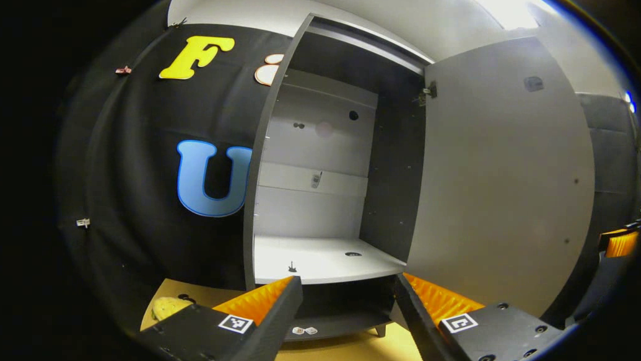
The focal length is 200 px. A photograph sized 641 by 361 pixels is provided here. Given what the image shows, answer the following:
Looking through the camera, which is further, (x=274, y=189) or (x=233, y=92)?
(x=233, y=92)

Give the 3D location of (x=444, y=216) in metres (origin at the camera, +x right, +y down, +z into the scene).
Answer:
(0.247, 0.083, 0.333)

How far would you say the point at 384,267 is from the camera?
1.336 feet

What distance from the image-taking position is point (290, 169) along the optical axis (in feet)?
1.956

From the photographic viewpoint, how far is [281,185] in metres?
0.591

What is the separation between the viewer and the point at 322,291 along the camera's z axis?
0.572 m

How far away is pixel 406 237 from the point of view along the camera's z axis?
44.0cm

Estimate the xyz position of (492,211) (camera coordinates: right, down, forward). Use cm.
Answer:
(28.3, 5.9, 23.5)

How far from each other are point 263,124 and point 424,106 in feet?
1.304

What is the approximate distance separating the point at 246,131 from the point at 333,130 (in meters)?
0.349

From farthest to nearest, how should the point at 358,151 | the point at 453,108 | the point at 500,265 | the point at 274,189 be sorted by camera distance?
1. the point at 358,151
2. the point at 274,189
3. the point at 453,108
4. the point at 500,265

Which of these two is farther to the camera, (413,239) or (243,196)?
(243,196)

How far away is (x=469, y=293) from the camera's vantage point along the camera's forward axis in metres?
0.228

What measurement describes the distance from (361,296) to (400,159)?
0.510m

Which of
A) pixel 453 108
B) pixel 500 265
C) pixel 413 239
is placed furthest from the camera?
pixel 413 239

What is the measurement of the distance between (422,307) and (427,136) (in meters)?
0.433

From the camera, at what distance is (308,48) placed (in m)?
0.415

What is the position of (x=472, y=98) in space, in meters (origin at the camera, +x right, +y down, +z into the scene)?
(0.298, -0.195, 0.281)

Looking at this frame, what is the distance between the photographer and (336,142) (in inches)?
25.06

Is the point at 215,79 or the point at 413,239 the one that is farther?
the point at 215,79

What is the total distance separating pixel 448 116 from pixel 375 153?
316 mm

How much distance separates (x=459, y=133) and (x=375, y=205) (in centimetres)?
36.4

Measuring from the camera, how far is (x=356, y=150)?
65.6 centimetres
